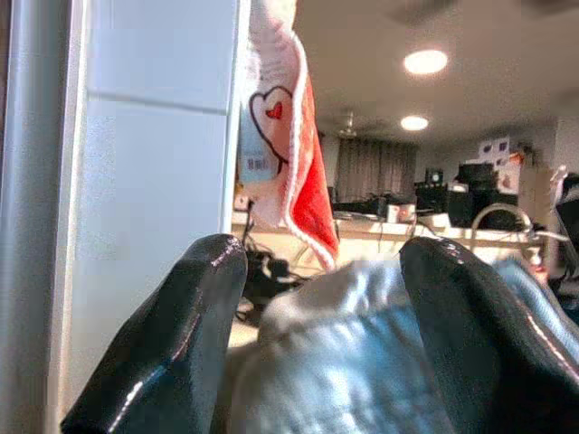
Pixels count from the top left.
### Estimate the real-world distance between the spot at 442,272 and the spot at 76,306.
about 33.1 centimeters

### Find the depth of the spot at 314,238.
about 47.9 centimeters

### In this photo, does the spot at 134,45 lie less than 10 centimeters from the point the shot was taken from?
no

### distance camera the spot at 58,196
about 30.8 centimeters

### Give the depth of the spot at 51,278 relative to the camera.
about 30.8 centimeters

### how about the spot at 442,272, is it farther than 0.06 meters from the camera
yes

